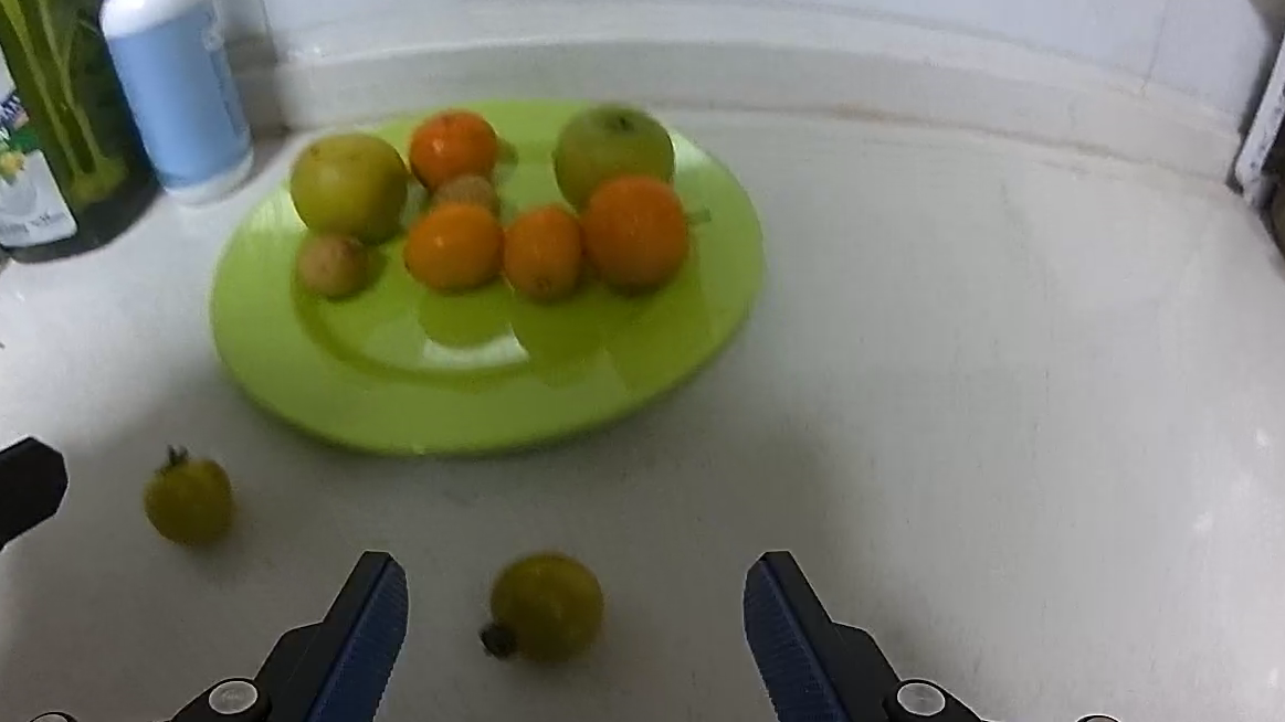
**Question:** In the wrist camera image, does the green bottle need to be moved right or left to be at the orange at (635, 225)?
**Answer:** right

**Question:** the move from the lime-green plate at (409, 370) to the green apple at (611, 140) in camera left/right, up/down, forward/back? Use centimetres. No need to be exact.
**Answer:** 7 cm to the right; 9 cm up; 2 cm forward

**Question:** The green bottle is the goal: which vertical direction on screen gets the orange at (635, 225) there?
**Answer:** up

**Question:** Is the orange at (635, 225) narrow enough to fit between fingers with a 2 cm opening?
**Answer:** no

